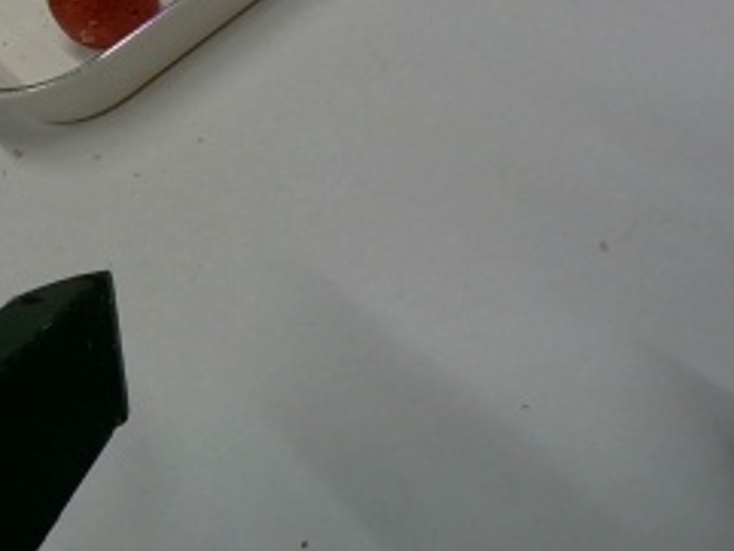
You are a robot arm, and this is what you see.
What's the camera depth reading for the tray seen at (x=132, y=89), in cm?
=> 18.3
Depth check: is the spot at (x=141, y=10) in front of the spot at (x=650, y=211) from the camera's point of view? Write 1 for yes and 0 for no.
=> 0
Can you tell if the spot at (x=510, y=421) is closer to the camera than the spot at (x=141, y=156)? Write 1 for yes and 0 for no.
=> 1
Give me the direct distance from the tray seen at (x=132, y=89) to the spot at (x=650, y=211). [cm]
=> 13.8
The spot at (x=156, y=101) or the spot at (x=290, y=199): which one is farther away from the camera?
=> spot at (x=156, y=101)
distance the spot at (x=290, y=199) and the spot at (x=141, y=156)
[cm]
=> 4.7
